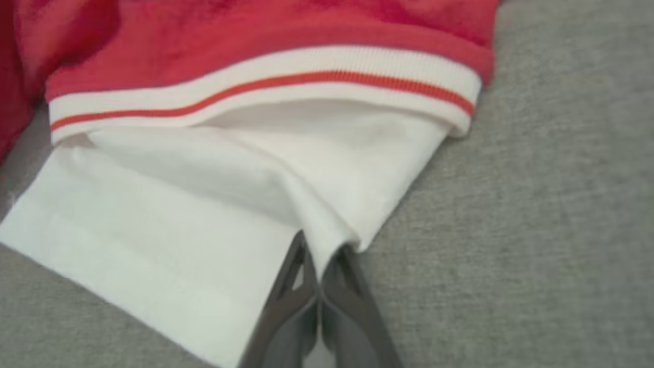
Between the spot at pixel (270, 39) and the spot at pixel (73, 185), what's the distance in millimeters?
Looks like 94 millimetres.

Compared with the spot at pixel (417, 99), is the spot at pixel (28, 286) closer to the camera? Write 1 for yes and 0 for no.
0

What's the spatial distance between the spot at pixel (33, 363) and the spot at pixel (423, 141) in millimeters?
It's about 146 millimetres.

please estimate depth for the spot at pixel (33, 363)
I need it in millimeters.
I'd estimate 122 millimetres.

